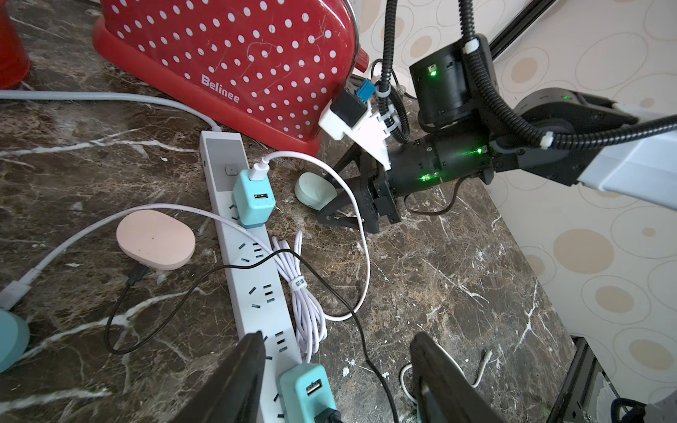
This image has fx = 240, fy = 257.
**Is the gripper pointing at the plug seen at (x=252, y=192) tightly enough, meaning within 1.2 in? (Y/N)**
N

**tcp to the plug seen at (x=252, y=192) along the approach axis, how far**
roughly 13.6 cm

